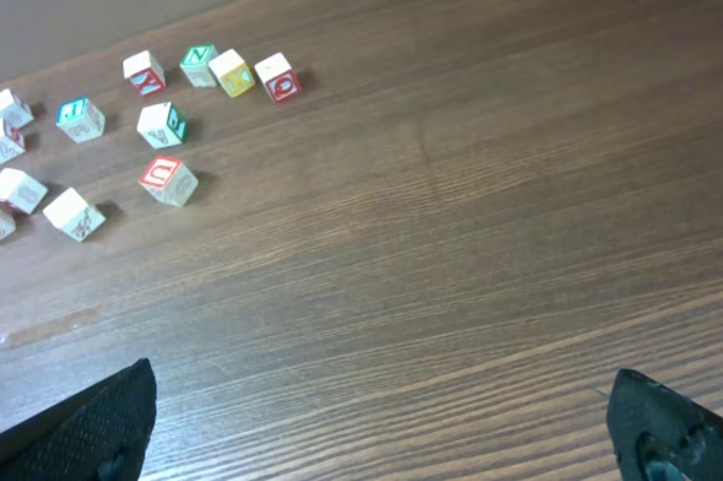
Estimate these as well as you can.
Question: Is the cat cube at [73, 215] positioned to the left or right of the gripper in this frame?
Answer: Relative to the end effector, the cat cube at [73, 215] falls on the left.

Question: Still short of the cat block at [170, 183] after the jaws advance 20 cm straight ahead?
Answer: Yes

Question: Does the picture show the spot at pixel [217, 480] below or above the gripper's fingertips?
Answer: In the picture, the spot at pixel [217, 480] is below the gripper's fingertips.

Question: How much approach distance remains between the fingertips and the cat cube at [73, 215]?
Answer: The axial distance from the jaws to the cat cube at [73, 215] is 293 mm.

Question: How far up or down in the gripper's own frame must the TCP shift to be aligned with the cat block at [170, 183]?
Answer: The up/down offset of the cat block at [170, 183] from the tool axis, in the end effector's frame, is 67 mm down.

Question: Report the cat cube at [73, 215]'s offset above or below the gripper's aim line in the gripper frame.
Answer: For the arm to point straight at the cat cube at [73, 215], its up/down shift in the gripper's frame is 92 mm down.

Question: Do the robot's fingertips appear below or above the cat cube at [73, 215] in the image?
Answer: The robot's fingertips appear below the cat cube at [73, 215] in the image.

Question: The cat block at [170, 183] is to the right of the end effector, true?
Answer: No

